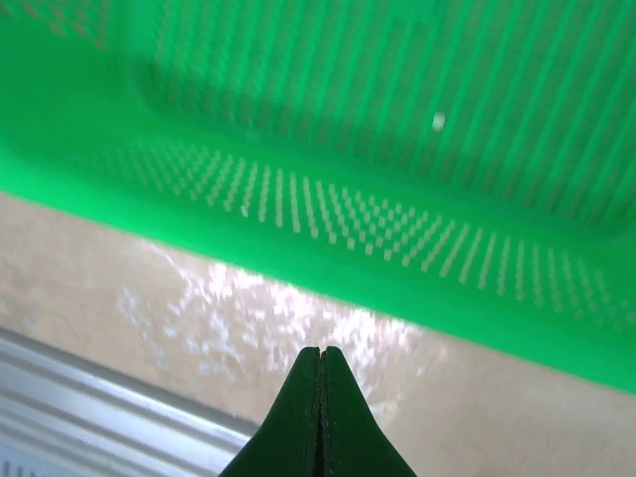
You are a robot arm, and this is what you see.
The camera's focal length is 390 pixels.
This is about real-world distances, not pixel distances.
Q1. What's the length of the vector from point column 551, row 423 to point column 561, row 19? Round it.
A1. About 9 in.

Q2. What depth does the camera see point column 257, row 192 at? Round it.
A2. About 7 in.

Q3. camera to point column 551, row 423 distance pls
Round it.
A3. About 9 in.

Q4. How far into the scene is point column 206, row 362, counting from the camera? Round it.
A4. About 10 in.

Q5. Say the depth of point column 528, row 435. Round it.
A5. About 9 in.

